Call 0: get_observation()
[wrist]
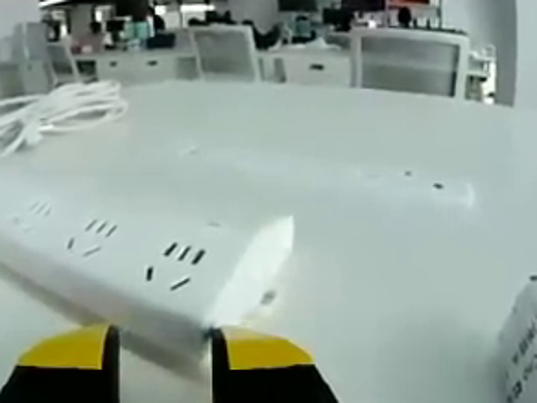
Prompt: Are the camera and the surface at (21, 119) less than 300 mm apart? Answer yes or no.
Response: No

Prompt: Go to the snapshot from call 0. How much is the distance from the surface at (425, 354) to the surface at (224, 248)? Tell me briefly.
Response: ~98 mm

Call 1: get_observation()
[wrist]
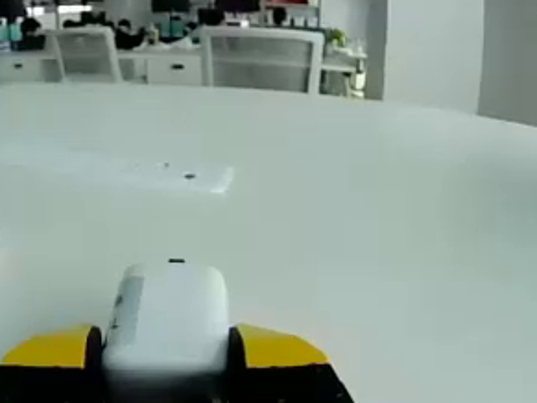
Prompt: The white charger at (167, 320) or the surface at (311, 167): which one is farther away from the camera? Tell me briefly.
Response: Looks like the surface at (311, 167).

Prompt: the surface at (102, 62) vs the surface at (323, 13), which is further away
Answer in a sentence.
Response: The farther one is the surface at (323, 13).

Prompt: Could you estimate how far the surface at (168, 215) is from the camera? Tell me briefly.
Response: Maybe 258 mm.

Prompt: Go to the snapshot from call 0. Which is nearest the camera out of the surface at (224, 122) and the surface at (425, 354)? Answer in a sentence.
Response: It looks like the surface at (425, 354) is nearer.

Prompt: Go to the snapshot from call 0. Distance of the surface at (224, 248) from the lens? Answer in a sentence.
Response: It's 154 mm away.

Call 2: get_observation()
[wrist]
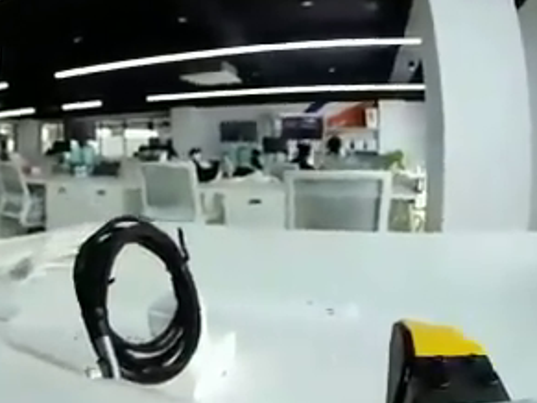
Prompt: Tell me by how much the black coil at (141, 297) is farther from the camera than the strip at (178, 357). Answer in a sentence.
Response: It's 263 mm deeper.

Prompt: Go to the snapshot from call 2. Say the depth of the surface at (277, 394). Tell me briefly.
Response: Estimated at 288 mm.

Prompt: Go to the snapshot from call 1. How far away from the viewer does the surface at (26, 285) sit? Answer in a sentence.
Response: I'd say 161 mm.

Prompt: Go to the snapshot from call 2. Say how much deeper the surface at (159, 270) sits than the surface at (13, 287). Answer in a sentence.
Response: It's 172 mm deeper.

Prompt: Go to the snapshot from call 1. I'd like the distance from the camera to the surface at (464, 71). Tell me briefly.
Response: Close to 2316 mm.

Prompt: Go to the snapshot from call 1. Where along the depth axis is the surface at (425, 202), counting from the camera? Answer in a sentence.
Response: I'd say 331 mm.

